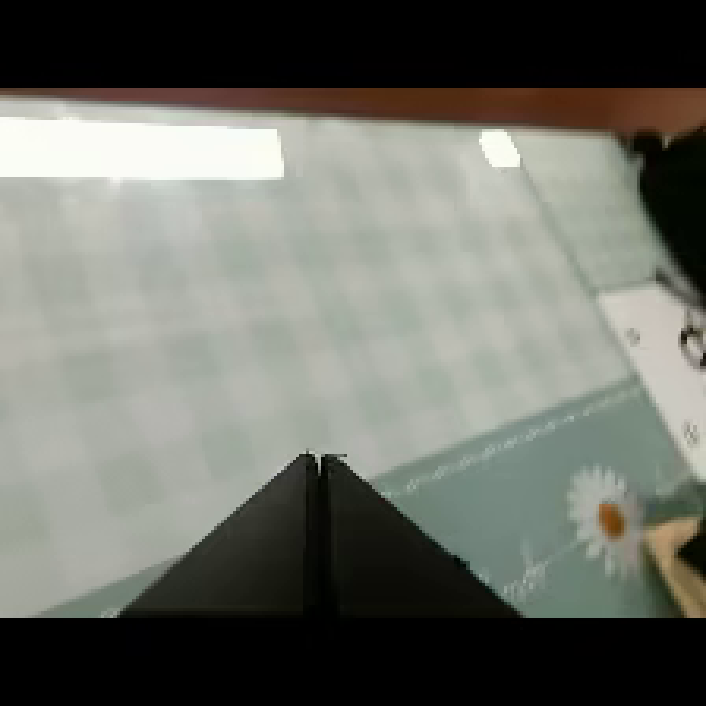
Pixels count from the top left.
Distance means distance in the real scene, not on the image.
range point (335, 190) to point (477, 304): 17.6 cm
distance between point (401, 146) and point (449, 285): 15.5 cm
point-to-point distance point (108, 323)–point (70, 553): 15.5 cm
